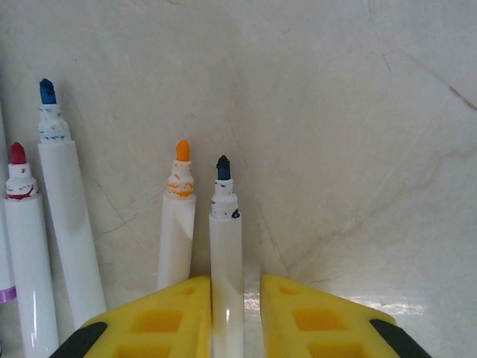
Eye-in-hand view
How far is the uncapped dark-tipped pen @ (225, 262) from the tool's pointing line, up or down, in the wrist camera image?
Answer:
Relative to where the jaws point in the wrist view, the uncapped dark-tipped pen @ (225, 262) is 0.6 inches up.
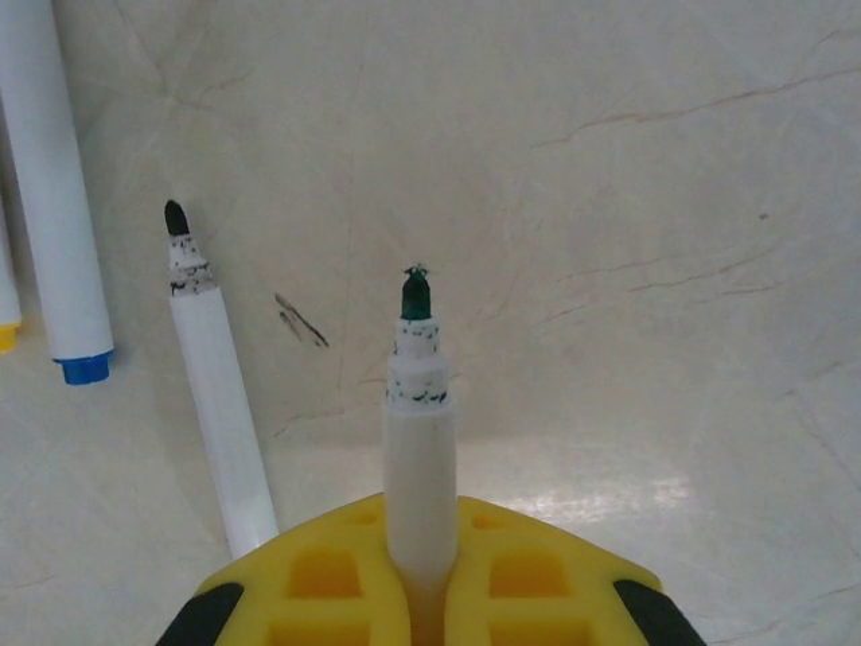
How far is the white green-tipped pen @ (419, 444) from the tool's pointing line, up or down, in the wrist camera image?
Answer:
Relative to where the jaws point in the wrist view, the white green-tipped pen @ (419, 444) is 1.3 inches up.
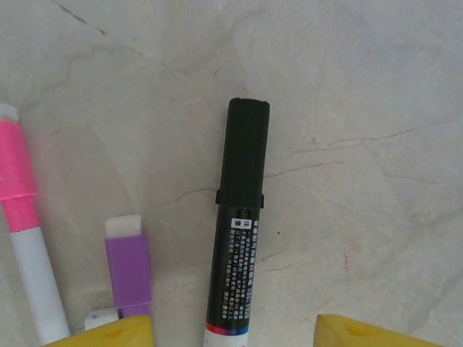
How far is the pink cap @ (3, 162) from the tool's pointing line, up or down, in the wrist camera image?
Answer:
Relative to where the jaws point in the wrist view, the pink cap @ (3, 162) is 1.5 inches up.
